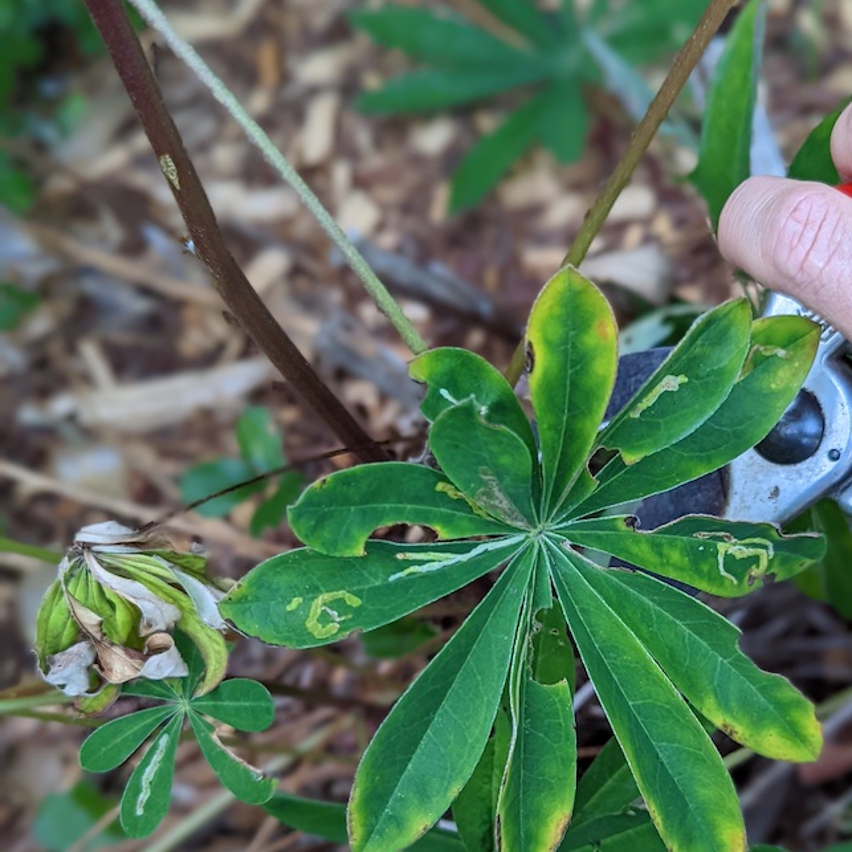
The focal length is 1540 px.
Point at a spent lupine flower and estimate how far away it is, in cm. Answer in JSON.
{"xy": [127, 615], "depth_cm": 27.2}
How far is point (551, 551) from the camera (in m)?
0.294
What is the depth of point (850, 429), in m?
0.311
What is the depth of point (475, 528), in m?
0.286
